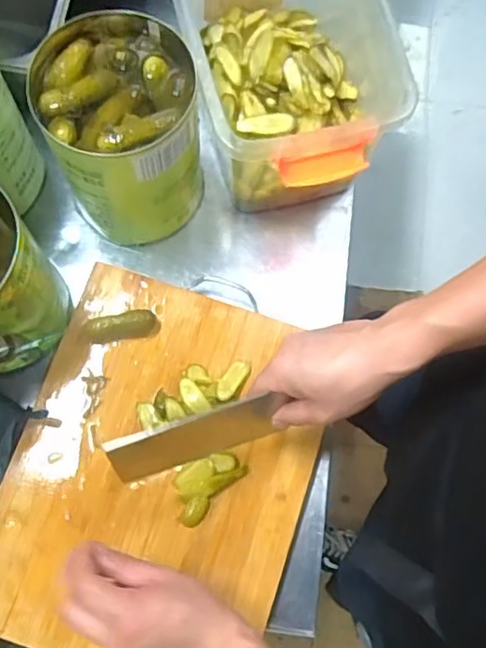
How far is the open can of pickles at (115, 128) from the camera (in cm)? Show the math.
Endpoints: (116, 11), (116, 245)
Physical span ≈ 24.4 cm
Span in the image = 245 - 11 = 234 px
Focal length ≈ 590 px
Distance from the camera = focal length · physical span / span in the image = 590 · 24.4 / 234 = 61.5 cm
